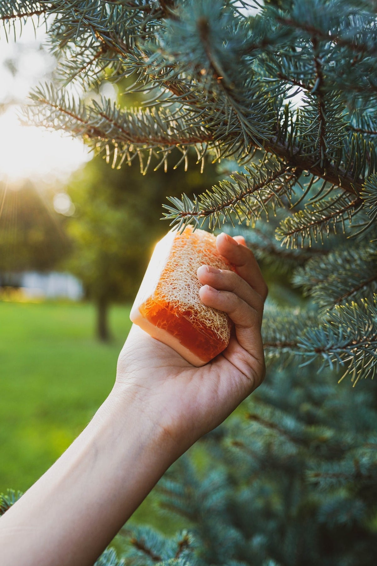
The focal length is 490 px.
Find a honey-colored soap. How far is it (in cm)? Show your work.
Location: (182, 298)
Opposite edges: (175, 231), (191, 363)
Apparent size = √((191 - 175)² + (363 - 231)²) = 133 px
Real size ≈ 7.2 cm
Distance = focal length × real size / apparent size = 490 × 7.2 / 133 = 26.5 cm
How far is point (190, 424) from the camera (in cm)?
26.0
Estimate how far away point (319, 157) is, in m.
0.224
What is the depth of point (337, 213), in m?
0.247
